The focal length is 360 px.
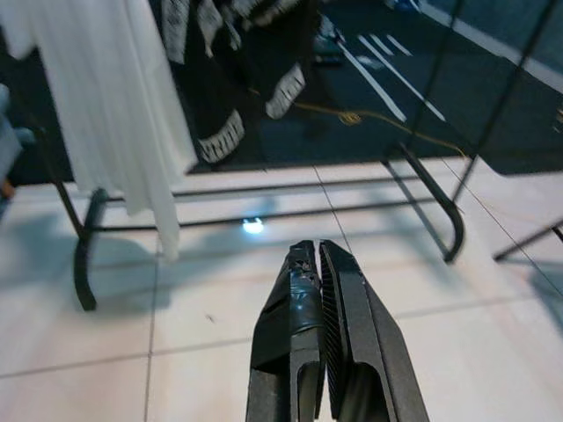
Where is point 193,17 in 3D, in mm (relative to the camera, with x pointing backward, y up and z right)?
(-518, 279, -130)

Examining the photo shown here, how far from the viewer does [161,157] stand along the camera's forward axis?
23.71 inches

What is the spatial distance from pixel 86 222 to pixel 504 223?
1.170 m

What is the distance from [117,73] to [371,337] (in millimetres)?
573

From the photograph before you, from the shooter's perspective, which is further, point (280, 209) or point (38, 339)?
point (280, 209)

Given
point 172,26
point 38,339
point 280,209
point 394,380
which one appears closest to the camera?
point 394,380

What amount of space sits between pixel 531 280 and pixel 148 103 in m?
0.997

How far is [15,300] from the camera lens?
833 mm

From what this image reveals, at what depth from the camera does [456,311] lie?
840mm

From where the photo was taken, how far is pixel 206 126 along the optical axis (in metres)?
0.637

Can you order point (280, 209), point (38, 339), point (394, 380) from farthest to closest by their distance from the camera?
point (280, 209) → point (38, 339) → point (394, 380)

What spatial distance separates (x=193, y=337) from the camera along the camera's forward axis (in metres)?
0.787

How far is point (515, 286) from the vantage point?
901 mm

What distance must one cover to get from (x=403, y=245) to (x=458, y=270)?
152mm

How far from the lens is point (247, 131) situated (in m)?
0.713

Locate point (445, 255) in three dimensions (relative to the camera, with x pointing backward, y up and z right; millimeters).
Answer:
(-939, -129, 435)

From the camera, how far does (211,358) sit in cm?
75.1

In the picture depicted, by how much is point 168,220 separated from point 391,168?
845mm

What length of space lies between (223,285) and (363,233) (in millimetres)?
425

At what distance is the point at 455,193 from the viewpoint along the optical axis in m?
0.890

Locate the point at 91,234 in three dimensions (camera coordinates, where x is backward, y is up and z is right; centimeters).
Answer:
(-84.8, -6.6, -45.9)

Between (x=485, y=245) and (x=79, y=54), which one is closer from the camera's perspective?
(x=79, y=54)

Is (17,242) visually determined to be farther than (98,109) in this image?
Yes
